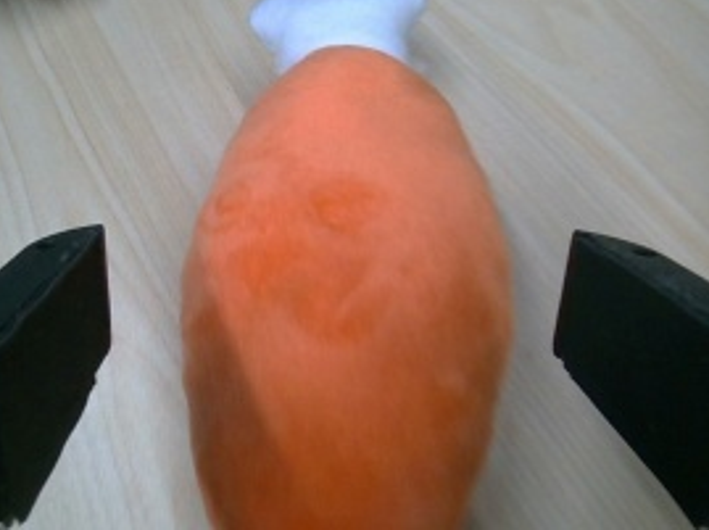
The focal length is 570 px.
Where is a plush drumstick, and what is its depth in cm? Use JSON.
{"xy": [349, 330], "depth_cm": 10.7}
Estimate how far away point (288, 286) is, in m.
0.112
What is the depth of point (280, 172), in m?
0.125
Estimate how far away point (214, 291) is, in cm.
11.8
